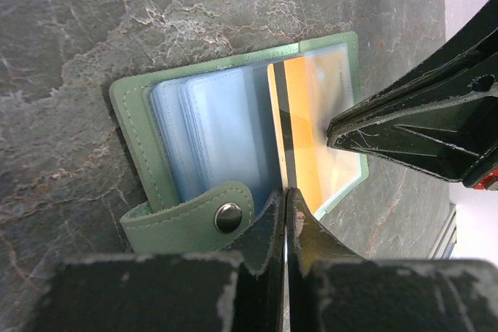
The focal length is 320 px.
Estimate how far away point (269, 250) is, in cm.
7.9
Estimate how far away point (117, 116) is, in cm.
10.0
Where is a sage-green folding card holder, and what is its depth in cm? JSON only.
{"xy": [168, 226], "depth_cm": 9.8}
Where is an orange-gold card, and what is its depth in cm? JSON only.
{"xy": [310, 84], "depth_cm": 17.2}
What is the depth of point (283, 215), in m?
0.111
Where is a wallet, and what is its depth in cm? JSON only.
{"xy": [181, 106], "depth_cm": 11.0}
